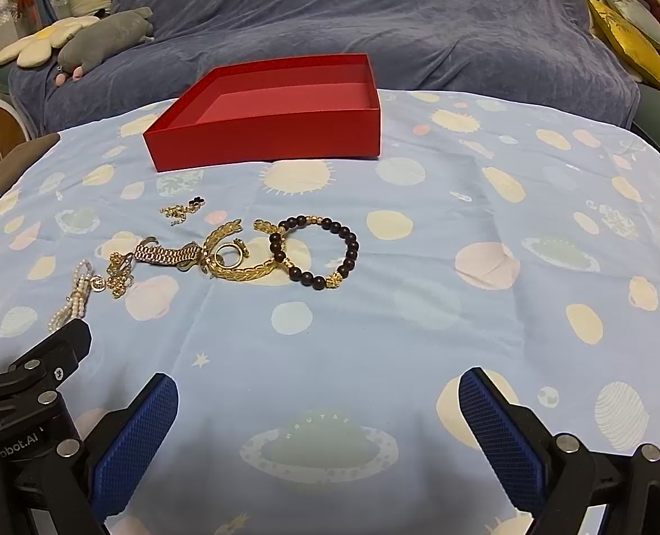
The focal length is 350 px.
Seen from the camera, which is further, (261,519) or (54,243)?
(54,243)

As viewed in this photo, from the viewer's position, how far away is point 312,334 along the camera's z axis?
196 mm

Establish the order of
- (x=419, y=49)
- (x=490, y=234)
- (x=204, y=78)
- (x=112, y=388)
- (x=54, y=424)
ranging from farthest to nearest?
(x=419, y=49), (x=204, y=78), (x=490, y=234), (x=112, y=388), (x=54, y=424)

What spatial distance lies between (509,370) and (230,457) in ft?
0.515

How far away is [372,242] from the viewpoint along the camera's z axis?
0.245m

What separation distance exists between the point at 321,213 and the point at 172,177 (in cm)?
16.6

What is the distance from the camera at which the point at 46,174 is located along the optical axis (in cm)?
37.4

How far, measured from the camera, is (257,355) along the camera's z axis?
18.7 cm

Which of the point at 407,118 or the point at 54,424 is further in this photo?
the point at 407,118

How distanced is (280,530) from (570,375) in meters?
0.180

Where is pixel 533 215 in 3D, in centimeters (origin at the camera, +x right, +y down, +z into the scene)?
(17.7, -4.5, 26.2)

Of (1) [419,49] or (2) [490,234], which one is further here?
(1) [419,49]

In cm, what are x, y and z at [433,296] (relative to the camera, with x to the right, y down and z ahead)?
(6.5, 1.8, 21.1)

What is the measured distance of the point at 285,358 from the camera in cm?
18.6

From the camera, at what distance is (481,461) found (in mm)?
140

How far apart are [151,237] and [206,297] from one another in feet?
0.292

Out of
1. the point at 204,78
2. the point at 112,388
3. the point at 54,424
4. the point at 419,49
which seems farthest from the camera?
the point at 419,49

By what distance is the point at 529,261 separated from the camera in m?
0.227

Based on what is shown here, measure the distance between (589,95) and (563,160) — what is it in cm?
76.3

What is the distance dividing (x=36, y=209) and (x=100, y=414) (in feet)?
1.060

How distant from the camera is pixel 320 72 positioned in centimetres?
46.2

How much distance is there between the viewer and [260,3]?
3.214 ft

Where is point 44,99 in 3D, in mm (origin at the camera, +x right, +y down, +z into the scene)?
(-1056, -638, 840)
